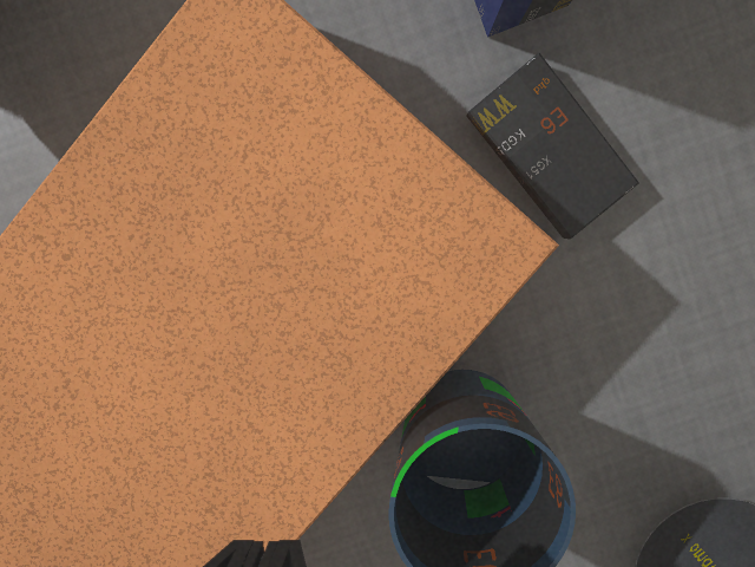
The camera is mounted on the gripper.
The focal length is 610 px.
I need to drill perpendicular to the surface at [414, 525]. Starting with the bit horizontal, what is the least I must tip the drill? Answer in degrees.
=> 3
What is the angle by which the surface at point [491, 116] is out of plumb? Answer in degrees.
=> 90
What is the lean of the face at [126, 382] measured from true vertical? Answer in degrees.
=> 90
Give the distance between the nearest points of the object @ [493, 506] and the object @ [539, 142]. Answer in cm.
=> 5.8
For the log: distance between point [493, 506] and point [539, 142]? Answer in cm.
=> 12.8
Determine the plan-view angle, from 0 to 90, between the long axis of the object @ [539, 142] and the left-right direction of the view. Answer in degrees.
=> 50
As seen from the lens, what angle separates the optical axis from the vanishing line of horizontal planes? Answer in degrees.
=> 82
